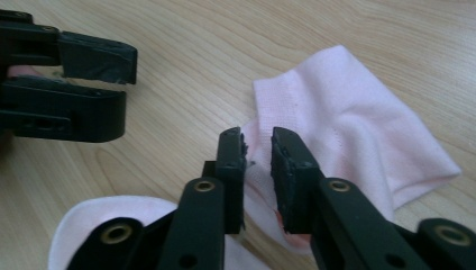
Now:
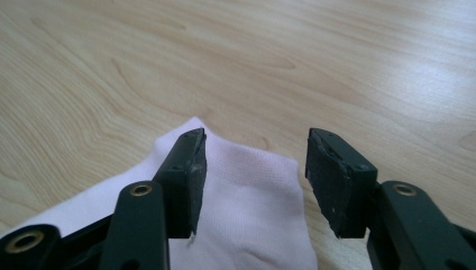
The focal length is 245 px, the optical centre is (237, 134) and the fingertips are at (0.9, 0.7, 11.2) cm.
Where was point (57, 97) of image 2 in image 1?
out of view
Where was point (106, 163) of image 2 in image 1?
[379, 39]
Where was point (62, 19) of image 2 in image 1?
out of view
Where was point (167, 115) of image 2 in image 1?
[426, 0]
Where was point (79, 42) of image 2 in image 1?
out of view
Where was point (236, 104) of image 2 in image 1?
out of view
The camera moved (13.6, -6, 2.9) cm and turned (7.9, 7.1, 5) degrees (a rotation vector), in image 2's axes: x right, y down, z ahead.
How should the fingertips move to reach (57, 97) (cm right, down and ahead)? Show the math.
Match in image 1: out of view, so can't triangulate
Depth by eye ≈ 16.8 cm
Right of the camera ≈ -12.5 cm
Down from the camera ≈ -2.6 cm
Offset = (right, down, depth) - fingertips = (-12.5, -2.6, 16.8) - (0.9, 0.7, 11.2) = (-13.4, -3.3, 5.6) cm
Between the fingers? no
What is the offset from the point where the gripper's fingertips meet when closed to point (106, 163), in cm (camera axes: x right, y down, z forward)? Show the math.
Match in image 1: (379, 39)
Lens distortion: small
With the camera's turn undone = (379, 39) rotated by (-7.9, -7.1, -5) degrees = (330, 71)
Shift in x = 330 - 106 = 224 px
Pixels from centre = 330 - 237 = 93 px
Depth = (focal length × move right - pixels from centre × move ahead) / shift = (245 × 13.6 - 93 × 2.9) / 224 = (3332 - 269.7) / 224 = 3062.3 / 224 = 13.7 cm
Right of the camera = (x - centre x) × depth / focal length = (106 - 237) × 13.7 / 245 = -7.3 cm
Down from the camera = (y - centre y) × depth / focal length = (163 - 134) × 13.7 / 245 = 1.6 cm
Offset = (right, down, depth) - fingertips = (-7.3, 1.6, 13.7) - (0.9, 0.7, 11.2) = (-8.2, 0.9, 2.5) cm
Between the fingers? no
